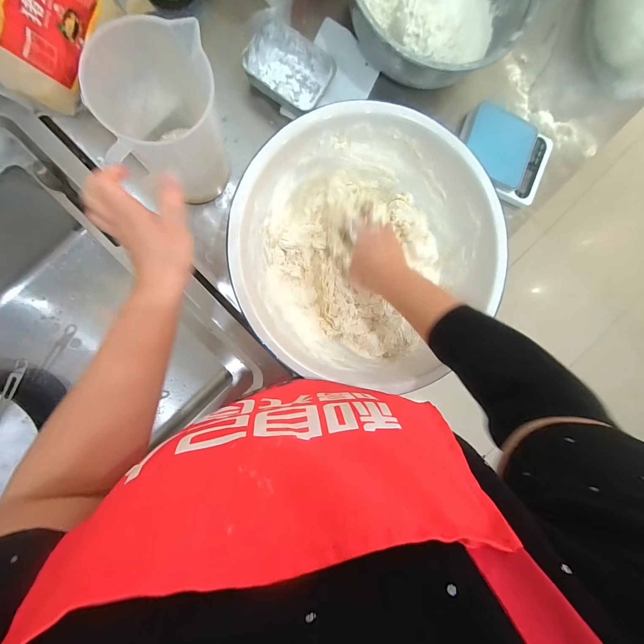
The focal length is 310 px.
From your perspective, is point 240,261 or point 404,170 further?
point 404,170

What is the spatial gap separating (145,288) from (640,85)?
0.977 meters

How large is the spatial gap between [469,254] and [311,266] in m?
0.259

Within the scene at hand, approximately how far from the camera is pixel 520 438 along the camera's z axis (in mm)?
261

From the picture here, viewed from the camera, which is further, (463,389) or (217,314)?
(217,314)

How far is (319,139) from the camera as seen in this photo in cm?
44.2

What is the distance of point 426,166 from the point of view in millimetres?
493

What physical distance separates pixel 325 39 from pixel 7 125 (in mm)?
548

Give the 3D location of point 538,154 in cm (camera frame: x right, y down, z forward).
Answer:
(42.8, -33.1, 60.4)

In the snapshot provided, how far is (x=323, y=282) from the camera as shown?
500 millimetres

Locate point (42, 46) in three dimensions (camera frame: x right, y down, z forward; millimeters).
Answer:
(-372, -367, 407)

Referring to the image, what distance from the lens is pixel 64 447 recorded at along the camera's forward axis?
0.253 m

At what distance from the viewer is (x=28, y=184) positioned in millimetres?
593

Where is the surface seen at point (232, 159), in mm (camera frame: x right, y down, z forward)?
(-153, -279, 525)

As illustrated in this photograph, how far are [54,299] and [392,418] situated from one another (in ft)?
2.899

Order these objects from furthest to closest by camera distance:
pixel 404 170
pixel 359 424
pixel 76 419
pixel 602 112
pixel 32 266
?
pixel 32 266 → pixel 602 112 → pixel 404 170 → pixel 76 419 → pixel 359 424

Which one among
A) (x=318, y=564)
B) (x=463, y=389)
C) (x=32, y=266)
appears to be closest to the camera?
(x=318, y=564)

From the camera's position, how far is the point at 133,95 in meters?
0.392

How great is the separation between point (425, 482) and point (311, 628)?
0.085 m

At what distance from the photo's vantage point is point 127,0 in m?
0.505

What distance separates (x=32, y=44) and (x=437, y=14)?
1.964ft

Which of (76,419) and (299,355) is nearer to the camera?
(76,419)

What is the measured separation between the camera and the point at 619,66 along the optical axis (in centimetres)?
60.2
